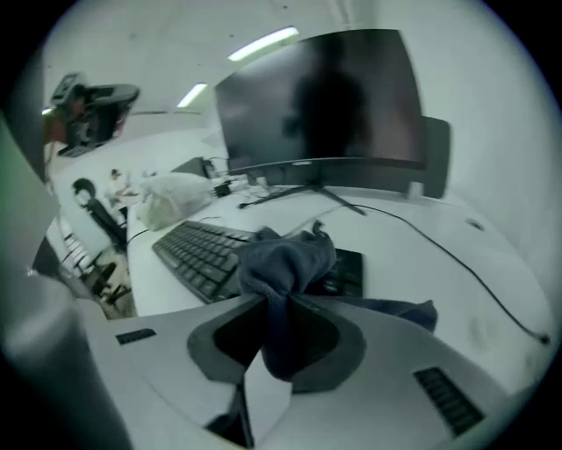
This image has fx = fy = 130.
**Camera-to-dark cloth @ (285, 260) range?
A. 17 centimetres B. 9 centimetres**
B

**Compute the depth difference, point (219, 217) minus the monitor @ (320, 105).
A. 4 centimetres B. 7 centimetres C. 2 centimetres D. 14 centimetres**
D

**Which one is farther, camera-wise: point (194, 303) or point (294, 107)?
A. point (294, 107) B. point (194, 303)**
A

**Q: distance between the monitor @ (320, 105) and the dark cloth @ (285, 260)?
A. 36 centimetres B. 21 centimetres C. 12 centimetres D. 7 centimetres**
A

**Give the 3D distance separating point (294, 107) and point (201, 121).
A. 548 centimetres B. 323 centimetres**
A

